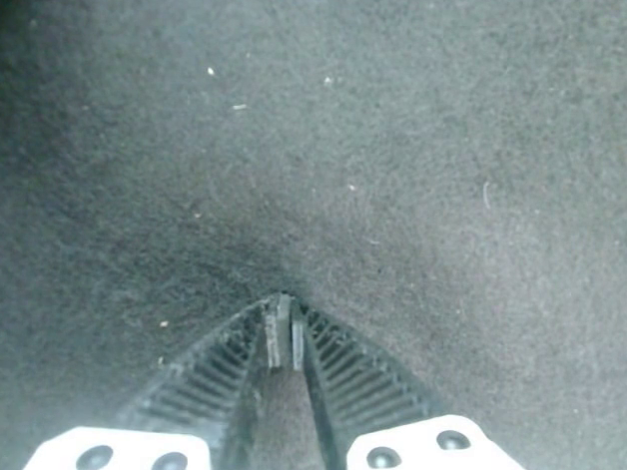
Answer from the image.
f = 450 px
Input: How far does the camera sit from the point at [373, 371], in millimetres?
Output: That's 101 millimetres.
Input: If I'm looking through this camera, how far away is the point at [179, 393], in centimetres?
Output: Around 9.2 centimetres.
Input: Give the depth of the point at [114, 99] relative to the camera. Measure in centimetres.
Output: Around 13.1 centimetres.
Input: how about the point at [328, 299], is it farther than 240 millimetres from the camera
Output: No
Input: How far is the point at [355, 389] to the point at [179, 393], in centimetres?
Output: I get 3.6 centimetres.
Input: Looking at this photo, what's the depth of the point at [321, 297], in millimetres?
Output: Its depth is about 149 millimetres.
